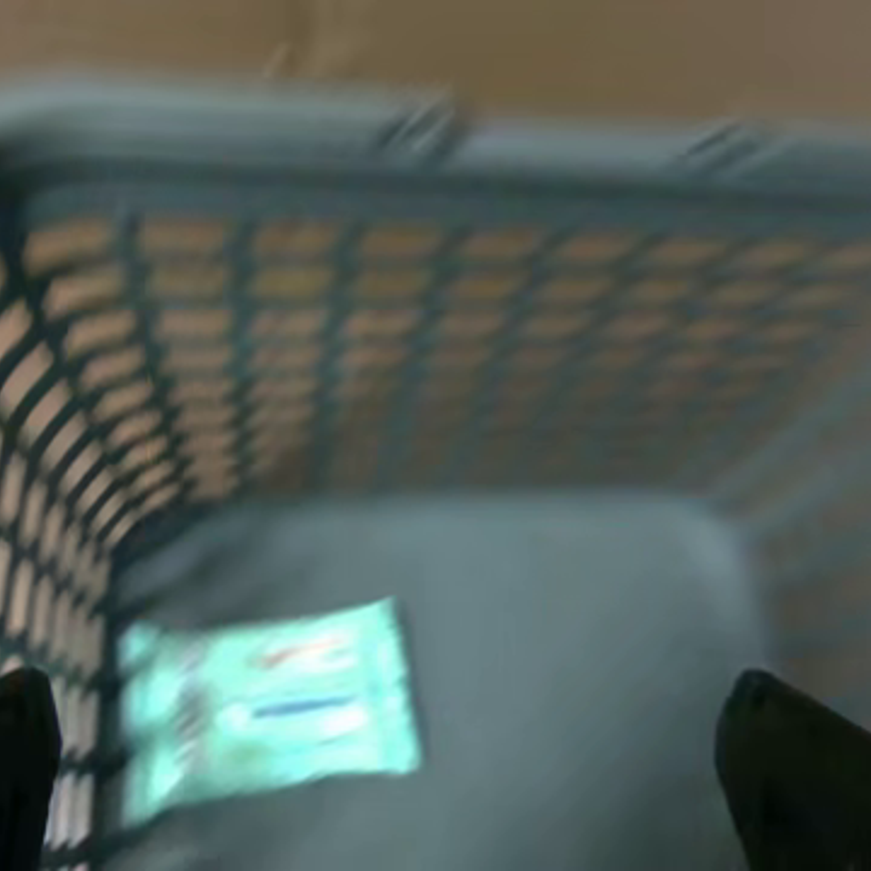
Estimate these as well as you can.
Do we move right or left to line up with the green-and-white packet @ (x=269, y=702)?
Left, no doubt.

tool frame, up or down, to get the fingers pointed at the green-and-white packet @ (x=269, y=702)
Go down.

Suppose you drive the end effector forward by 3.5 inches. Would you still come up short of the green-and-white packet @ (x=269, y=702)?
yes

